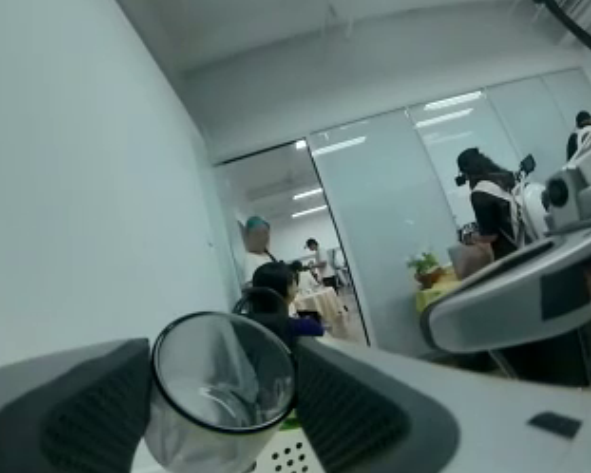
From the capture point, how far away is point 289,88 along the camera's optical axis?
8.320ft

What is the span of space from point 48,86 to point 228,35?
2343 mm

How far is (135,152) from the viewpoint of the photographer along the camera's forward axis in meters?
0.889

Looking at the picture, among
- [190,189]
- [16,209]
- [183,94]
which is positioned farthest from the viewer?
[183,94]

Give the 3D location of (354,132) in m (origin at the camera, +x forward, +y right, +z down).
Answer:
(2.649, 0.584, -0.972)

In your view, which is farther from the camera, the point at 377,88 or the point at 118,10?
the point at 377,88

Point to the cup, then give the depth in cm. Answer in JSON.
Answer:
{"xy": [219, 399], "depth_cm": 9.5}

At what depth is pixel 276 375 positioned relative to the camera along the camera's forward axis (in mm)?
102

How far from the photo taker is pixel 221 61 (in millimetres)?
2477

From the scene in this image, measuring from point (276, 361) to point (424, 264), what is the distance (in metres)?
2.359

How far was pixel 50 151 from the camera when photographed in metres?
0.424

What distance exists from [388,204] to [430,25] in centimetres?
214.8

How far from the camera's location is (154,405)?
0.084 meters

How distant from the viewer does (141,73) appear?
1.123 meters

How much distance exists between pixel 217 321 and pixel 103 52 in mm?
1132

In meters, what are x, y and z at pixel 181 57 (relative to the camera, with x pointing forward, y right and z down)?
(2.190, -0.996, -1.668)

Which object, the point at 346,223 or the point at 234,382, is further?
the point at 346,223

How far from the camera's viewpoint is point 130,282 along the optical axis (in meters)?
0.667
